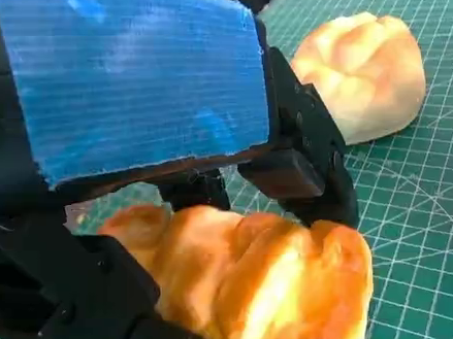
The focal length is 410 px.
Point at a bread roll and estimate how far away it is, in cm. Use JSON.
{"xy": [362, 62], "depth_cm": 19.7}
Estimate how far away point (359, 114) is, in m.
0.199
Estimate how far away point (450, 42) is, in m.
0.261
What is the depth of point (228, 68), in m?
0.076
